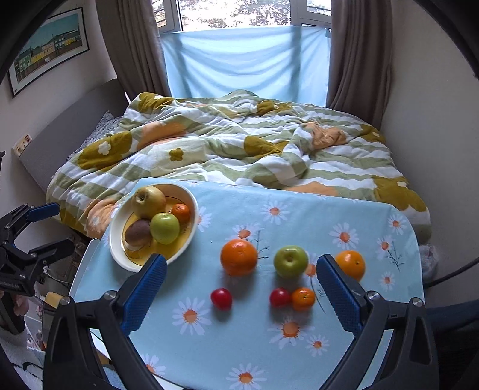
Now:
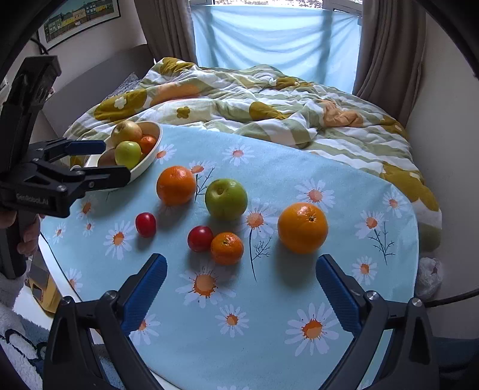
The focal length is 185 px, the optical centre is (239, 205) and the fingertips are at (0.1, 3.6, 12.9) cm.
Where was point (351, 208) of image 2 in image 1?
[370, 239]
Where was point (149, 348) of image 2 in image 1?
out of view
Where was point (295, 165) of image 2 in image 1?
[323, 213]
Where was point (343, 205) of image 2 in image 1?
[364, 238]
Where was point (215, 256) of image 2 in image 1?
[296, 307]
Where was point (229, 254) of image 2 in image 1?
[309, 303]
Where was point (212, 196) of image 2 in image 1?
[286, 265]
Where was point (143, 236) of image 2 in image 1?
[221, 309]
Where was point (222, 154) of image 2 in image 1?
[261, 214]
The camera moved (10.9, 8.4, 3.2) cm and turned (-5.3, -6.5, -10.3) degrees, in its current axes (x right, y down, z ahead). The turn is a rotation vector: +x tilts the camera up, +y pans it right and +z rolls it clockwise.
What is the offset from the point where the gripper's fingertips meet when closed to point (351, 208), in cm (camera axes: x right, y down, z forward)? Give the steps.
Match in image 1: (370, 239)
Lens distortion: too large to triangulate
Depth by eye ≈ 23.7 cm
Right of the camera ≈ 16.5 cm
Down from the camera ≈ 0.4 cm
From the fingertips = (right, down, depth) − fingertips = (16.5, 0.4, 23.7) − (0.1, 3.6, 12.9) = (16.4, -3.2, 10.8) cm
Between the fingers? no
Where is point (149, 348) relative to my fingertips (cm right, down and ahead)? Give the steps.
Match in image 1: out of view, so can't triangulate
Depth by eye ≈ 14.8 cm
Right of the camera ≈ -10.7 cm
Down from the camera ≈ 16.8 cm
From the fingertips = (right, down, depth) − fingertips = (-10.7, 16.8, 14.8) − (0.1, 3.6, 12.9) = (-10.8, 13.2, 1.9) cm
Between the fingers? no
